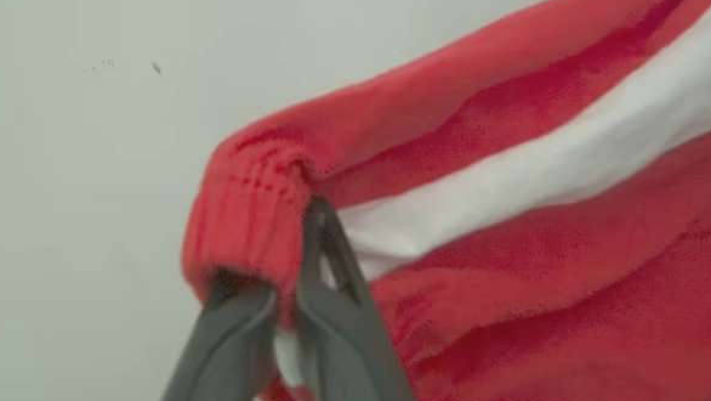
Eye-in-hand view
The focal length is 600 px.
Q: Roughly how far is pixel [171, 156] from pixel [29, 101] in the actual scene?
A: Roughly 10 cm.
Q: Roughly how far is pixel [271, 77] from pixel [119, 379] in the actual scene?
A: Roughly 25 cm.
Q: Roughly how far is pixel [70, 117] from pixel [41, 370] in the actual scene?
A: Roughly 17 cm.
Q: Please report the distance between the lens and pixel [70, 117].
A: Roughly 36 cm.
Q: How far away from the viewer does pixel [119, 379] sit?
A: Roughly 42 cm.
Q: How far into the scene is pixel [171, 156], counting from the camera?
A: Roughly 40 cm.
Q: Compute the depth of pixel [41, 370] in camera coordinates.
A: Roughly 39 cm.
